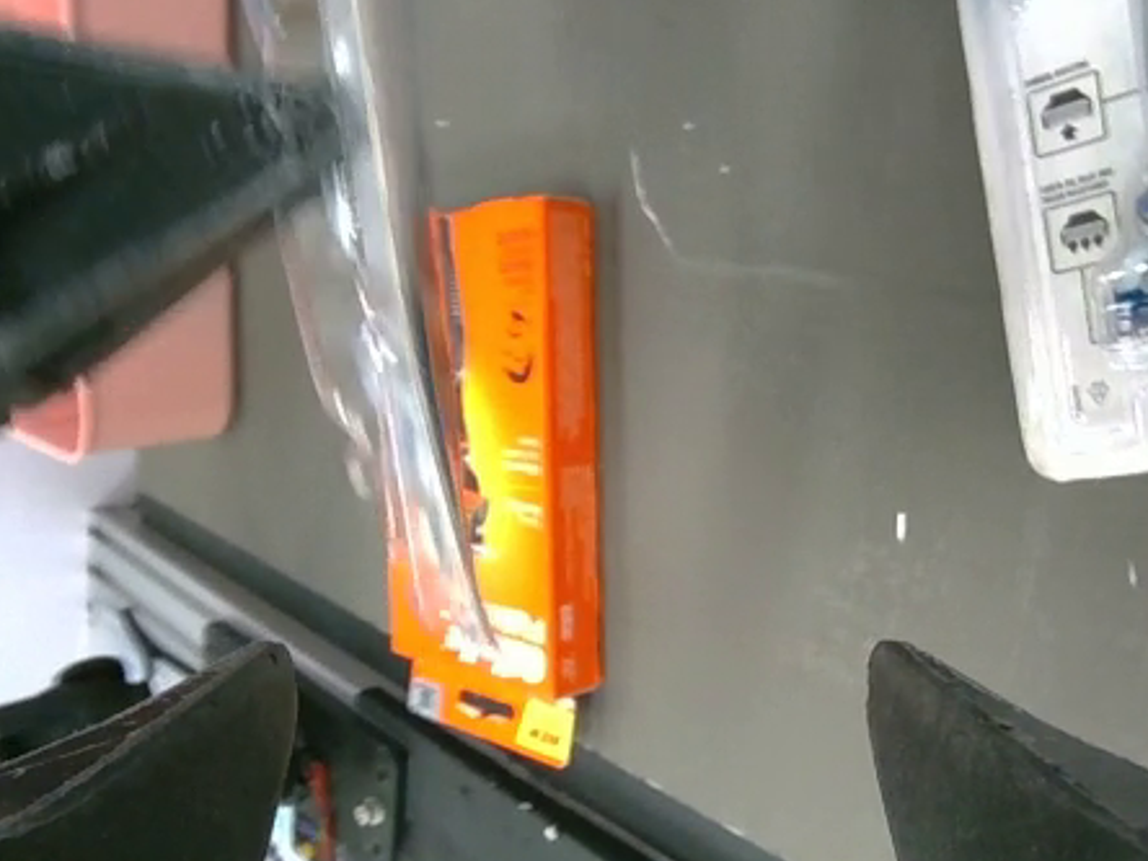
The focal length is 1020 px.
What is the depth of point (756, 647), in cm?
32.7
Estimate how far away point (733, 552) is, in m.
0.329
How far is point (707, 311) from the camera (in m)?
0.324
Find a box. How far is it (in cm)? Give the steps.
Pixel: (515, 257)
Opposite edges: (486, 203), (497, 743)
Apparent span = √((497 − 486)² + (743 − 203)²) = 540 px
Real span ≈ 20.3 cm
Depth = focal length × real span ÷ apparent span = 1020 × 20.3 ÷ 540 = 38.3 cm
